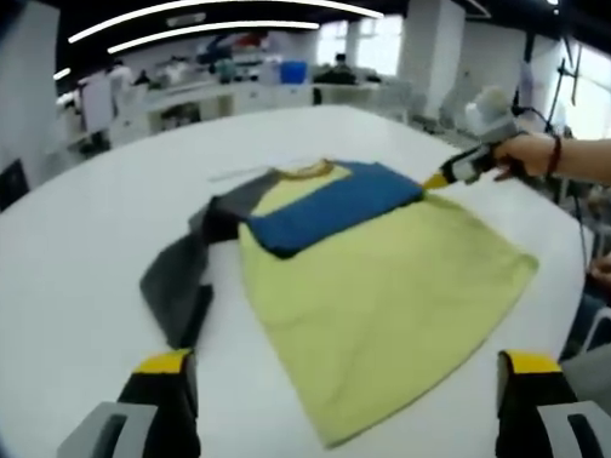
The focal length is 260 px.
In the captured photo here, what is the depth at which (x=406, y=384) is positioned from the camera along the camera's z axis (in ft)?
0.55

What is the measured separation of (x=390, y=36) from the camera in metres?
4.02

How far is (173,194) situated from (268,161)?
20.9cm

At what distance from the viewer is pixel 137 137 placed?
68.62 inches

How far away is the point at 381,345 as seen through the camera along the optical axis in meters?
0.20

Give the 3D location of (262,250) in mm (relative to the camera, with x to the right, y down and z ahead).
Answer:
(-51, 24, 301)

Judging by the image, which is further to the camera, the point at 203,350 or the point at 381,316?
the point at 381,316

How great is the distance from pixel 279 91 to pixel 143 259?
231.4cm

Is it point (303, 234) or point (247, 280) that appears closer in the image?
point (247, 280)

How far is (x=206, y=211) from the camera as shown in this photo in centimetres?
31.6

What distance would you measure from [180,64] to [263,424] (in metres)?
6.42

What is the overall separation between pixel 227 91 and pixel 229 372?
2.43 metres

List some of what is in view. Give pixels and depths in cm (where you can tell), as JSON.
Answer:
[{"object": "blue sleeve", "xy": [330, 204], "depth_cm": 38.1}, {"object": "round white table", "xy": [56, 311]}, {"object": "brown collar", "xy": [308, 170], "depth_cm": 48.5}, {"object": "dark grey sleeve", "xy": [180, 282], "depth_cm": 24.3}]

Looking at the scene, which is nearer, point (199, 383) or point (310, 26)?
point (199, 383)

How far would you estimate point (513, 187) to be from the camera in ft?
1.64

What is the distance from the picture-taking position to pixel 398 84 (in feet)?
7.20

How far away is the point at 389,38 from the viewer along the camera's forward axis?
405.0cm

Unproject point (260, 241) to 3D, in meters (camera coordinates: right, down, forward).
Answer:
(-0.055, 0.015, 0.309)
